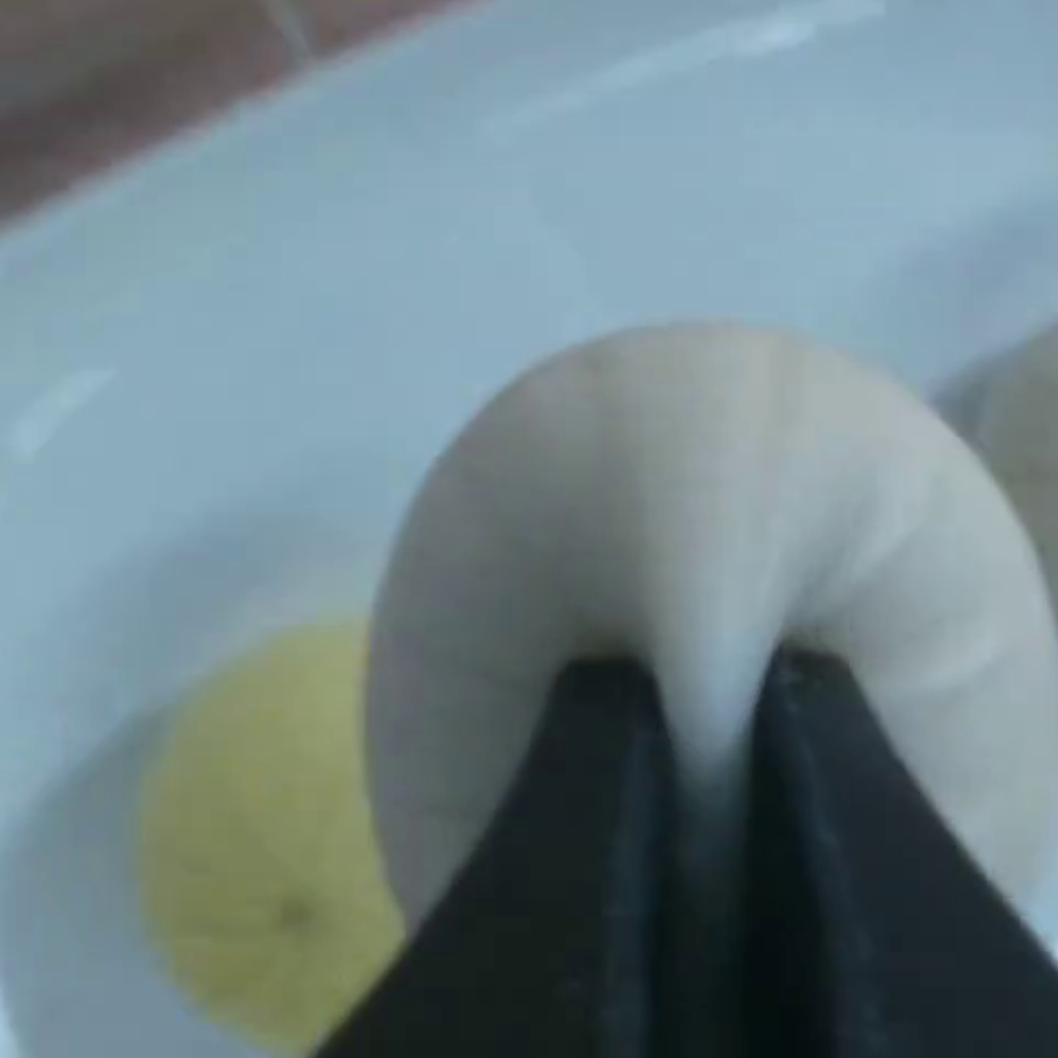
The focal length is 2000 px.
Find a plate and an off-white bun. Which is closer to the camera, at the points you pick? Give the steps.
Plate: at (990, 85), depth: about 28.2 cm
Off-white bun: at (704, 500), depth: about 10.5 cm
Compare the depths: 10.5 < 28.2
Closer to the camera: off-white bun
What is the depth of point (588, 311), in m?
0.274
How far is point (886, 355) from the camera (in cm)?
28.1
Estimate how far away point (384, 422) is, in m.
0.269
